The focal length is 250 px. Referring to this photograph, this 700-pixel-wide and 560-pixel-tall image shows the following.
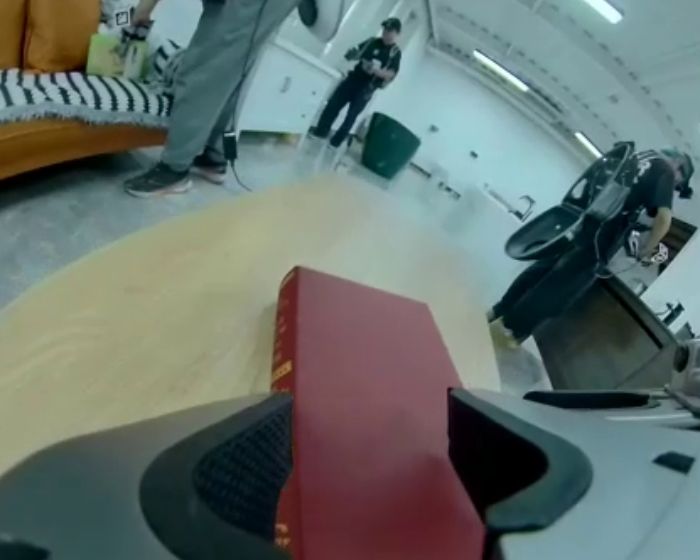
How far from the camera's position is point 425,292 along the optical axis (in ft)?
1.443

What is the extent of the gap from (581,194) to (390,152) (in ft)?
6.939

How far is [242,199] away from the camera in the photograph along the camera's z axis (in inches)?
14.32

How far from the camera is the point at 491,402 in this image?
87 millimetres

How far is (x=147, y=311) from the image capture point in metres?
0.185

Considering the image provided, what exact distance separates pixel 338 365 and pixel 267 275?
0.151m

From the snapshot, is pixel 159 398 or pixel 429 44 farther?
pixel 429 44

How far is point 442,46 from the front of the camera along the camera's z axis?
3.512 m

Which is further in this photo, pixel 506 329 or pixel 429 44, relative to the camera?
pixel 429 44

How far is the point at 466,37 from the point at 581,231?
4214 mm

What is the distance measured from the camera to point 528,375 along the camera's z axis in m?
1.489

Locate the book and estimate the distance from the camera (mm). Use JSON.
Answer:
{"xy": [360, 388], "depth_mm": 169}

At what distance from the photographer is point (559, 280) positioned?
1.151 m

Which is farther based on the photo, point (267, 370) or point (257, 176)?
point (257, 176)

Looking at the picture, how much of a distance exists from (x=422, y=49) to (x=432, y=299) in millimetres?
5609

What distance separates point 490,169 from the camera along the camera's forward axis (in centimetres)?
426.0

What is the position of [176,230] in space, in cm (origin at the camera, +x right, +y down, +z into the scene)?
(-19.9, -5.4, 25.9)

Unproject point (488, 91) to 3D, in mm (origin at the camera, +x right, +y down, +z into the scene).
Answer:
(2562, -3539, 3635)
